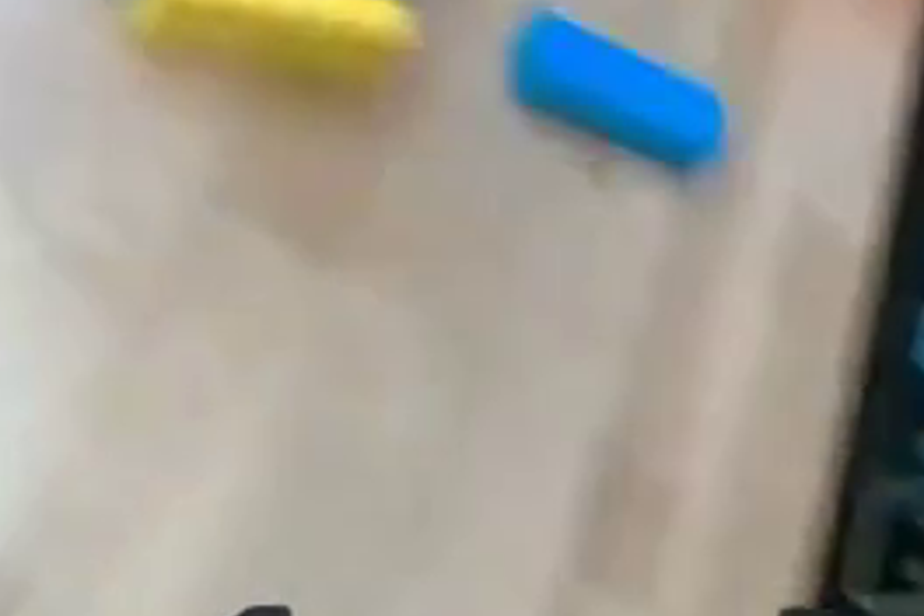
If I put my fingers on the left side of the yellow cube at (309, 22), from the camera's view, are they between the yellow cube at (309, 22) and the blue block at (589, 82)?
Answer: no
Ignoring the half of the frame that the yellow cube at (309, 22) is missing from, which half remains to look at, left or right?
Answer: left
